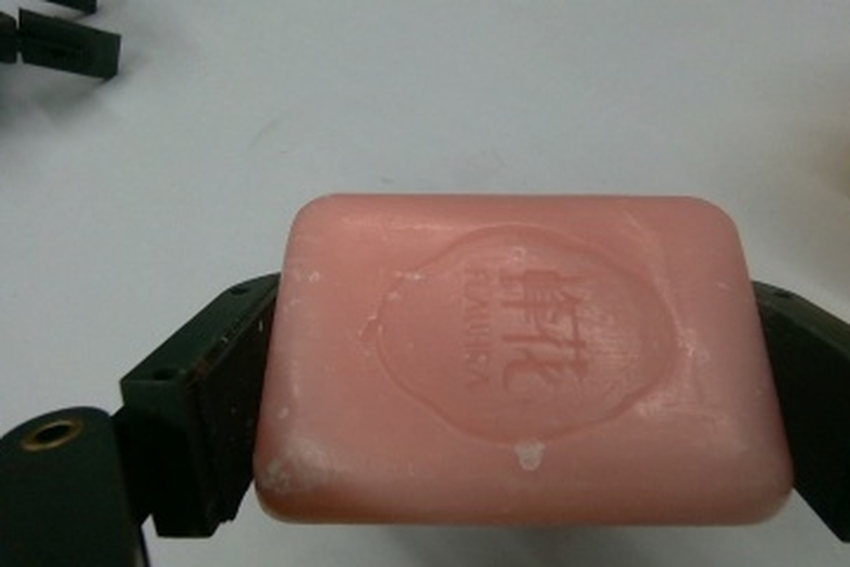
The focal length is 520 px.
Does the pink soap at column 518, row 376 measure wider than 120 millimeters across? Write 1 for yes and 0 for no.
0
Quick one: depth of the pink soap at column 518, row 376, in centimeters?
7.1 centimeters.
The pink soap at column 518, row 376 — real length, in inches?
2.8 inches.
